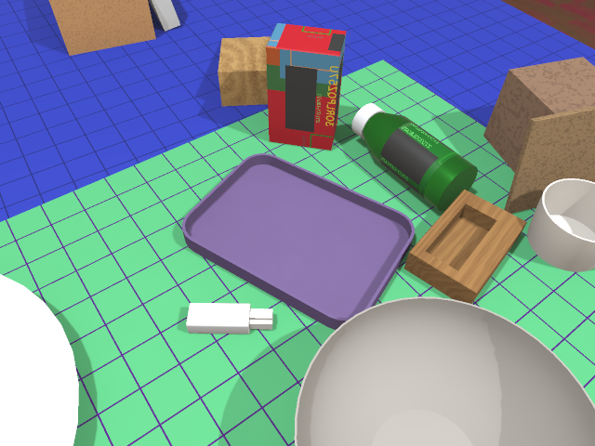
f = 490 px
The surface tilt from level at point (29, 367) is 15 deg.
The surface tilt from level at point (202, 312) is 0 deg.
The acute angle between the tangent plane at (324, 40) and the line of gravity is 90 deg.
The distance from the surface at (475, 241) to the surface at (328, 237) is 0.111 m.
